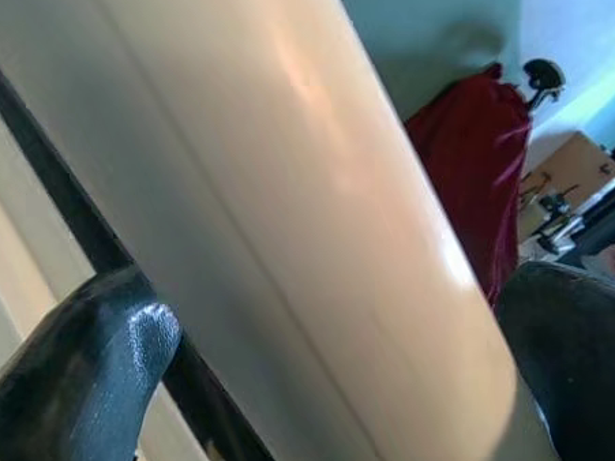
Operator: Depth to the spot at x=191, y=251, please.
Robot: around 61mm
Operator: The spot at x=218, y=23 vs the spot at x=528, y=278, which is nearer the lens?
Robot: the spot at x=218, y=23
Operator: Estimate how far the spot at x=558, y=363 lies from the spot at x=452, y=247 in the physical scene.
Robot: around 22mm
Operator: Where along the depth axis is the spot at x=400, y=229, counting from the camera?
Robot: around 63mm
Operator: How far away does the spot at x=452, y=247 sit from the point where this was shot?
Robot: around 70mm
